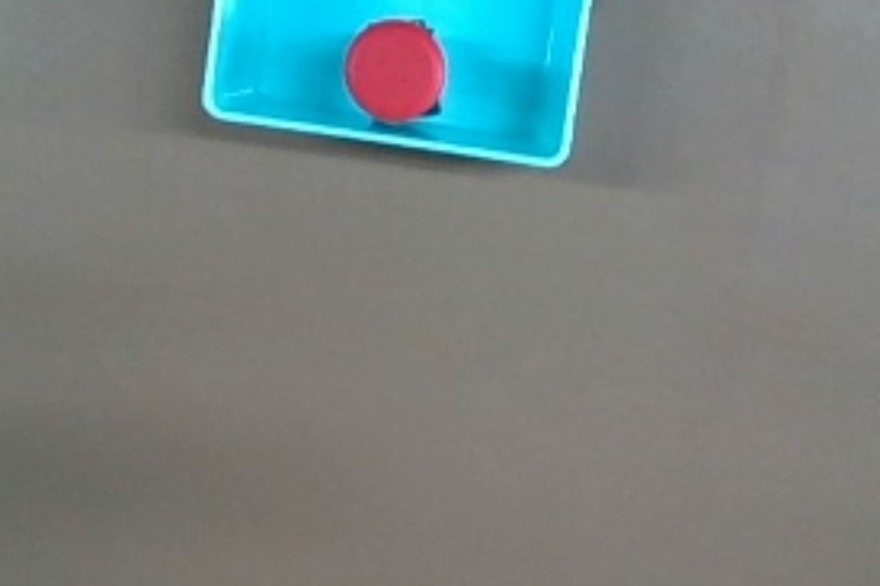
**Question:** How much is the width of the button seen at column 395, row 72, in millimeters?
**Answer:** About 39 millimeters

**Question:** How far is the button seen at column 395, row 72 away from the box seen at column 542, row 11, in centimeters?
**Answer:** About 10.4 centimeters

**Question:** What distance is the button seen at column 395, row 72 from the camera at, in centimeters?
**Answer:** About 46.7 centimeters

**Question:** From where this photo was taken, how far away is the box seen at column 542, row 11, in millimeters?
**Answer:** About 545 millimeters

